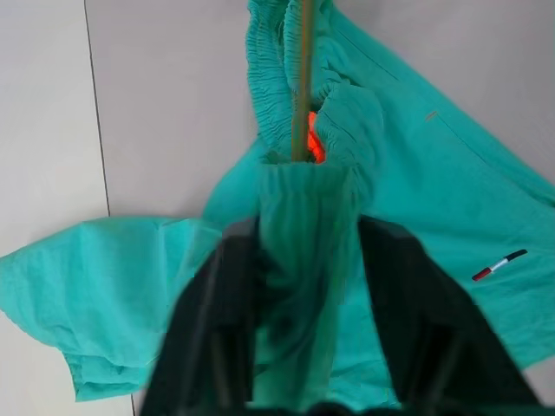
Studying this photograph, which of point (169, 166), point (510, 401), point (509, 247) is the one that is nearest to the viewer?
point (510, 401)

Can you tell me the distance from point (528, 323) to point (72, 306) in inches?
11.94

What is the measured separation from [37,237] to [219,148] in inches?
6.80

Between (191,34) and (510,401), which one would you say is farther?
(191,34)

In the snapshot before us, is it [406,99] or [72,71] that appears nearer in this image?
[406,99]

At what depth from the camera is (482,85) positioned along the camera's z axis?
223mm

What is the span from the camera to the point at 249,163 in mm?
236

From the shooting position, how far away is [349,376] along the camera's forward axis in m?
0.216

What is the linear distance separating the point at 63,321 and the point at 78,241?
6.1cm

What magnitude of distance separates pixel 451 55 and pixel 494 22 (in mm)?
35

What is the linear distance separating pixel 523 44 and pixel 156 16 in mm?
273

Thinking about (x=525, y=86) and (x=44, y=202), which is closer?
(x=525, y=86)

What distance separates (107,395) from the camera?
0.251 meters

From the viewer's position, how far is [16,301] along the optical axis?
0.841 ft

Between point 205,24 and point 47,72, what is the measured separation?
15.1cm

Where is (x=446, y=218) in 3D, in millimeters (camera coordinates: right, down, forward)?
(107, 5, 215)

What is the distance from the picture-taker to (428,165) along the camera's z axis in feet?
0.718

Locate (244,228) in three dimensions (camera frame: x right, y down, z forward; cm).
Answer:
(-0.8, 0.4, 8.7)

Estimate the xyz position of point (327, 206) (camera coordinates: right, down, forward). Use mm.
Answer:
(13, -1, 86)

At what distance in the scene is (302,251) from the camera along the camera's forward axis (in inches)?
3.36

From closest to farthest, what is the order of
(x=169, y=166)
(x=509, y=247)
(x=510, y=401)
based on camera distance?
(x=510, y=401)
(x=509, y=247)
(x=169, y=166)

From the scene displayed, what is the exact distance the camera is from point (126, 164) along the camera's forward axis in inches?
10.79

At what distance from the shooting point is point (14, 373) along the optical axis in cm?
27.3
